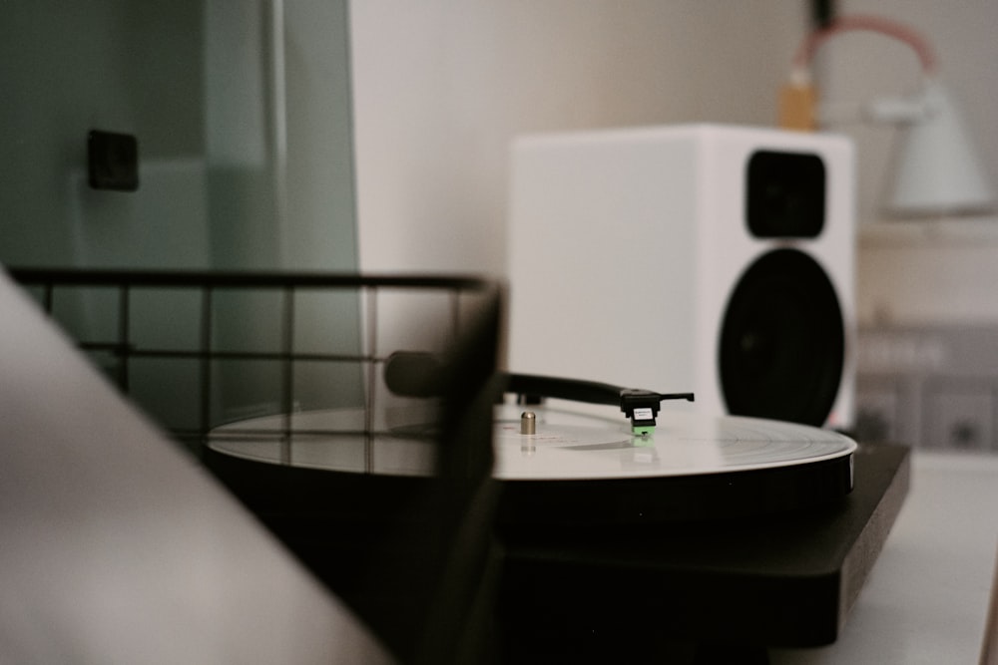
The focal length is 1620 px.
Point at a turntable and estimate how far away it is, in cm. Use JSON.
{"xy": [644, 517], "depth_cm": 63.0}
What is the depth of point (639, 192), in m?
1.256
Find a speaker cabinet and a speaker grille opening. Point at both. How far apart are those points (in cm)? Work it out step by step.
Speaker cabinet: at (688, 265), depth ≈ 121.7 cm
Speaker grille opening: at (782, 341), depth ≈ 129.9 cm
Difference in the image plane ≈ 10.3 cm
Depth difference = 129.9 - 121.7 = 8.2 cm
Total distance = √(difference in the image plane² + depth difference²) = √(10.3² + 8.2²) = 13.2 cm
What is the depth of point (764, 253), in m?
1.276
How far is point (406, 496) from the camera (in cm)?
51.8
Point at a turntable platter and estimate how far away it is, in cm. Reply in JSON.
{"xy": [656, 450], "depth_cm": 71.0}
